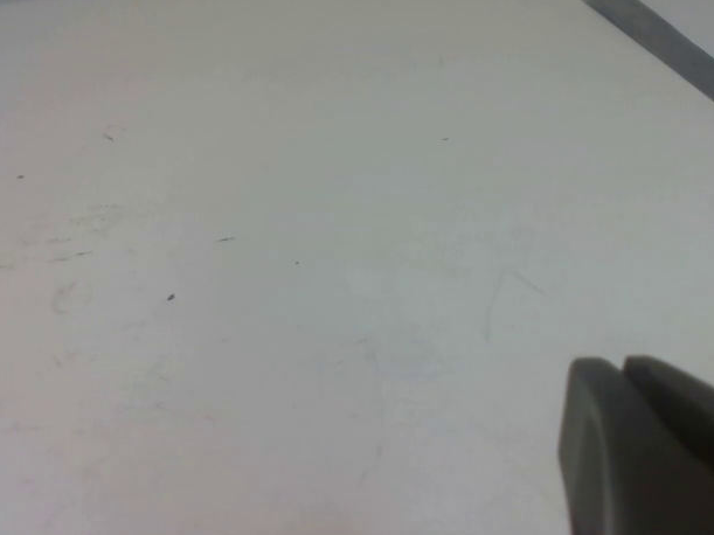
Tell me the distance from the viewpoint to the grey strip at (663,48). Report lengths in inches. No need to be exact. I'd estimate 20 inches.
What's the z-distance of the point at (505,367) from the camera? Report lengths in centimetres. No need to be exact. Looks like 31 centimetres.
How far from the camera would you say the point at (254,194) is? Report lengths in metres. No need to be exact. Somewhere near 0.44 metres.
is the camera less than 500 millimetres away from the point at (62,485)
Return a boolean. True
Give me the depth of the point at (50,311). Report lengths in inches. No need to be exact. Close to 15 inches.
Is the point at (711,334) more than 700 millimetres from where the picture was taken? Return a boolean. False
